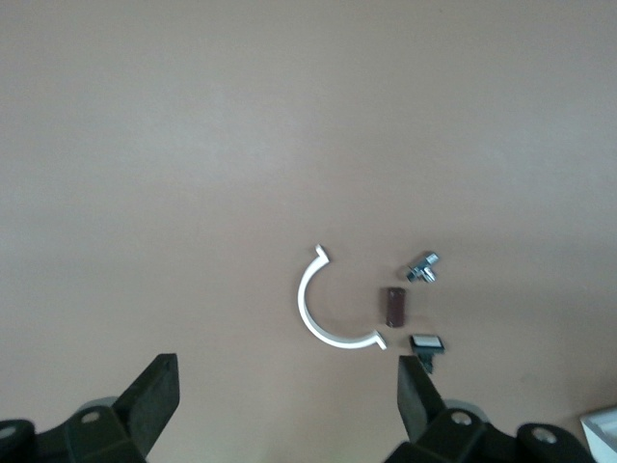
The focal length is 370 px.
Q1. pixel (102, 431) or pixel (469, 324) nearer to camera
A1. Pixel (102, 431).

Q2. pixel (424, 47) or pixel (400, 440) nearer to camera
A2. Pixel (424, 47).

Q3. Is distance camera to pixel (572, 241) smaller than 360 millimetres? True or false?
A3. False.

